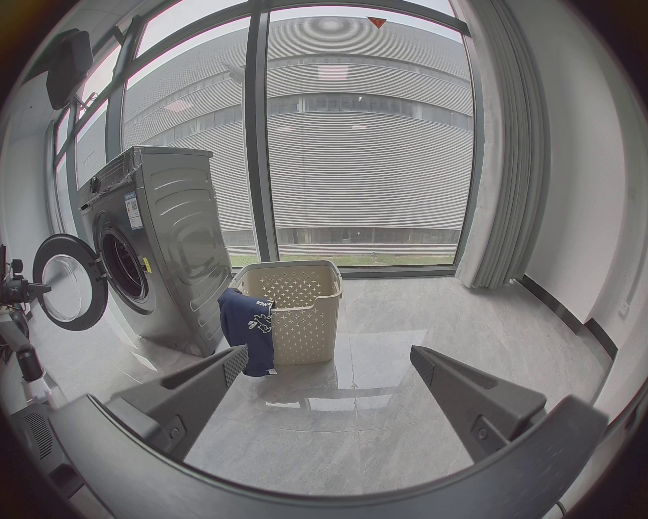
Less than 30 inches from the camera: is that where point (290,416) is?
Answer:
Yes
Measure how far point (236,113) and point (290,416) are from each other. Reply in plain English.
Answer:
approx 60.4 inches
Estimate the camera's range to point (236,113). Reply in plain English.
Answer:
Point (236,113) sits about 32.3 inches away.
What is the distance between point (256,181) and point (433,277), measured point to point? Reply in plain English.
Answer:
Approximately 54.2 inches.
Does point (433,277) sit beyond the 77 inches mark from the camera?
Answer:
No
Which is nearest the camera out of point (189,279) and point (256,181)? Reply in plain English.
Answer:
Point (189,279), by the look of it.
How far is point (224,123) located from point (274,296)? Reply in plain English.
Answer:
The distance is about 43.8 inches.
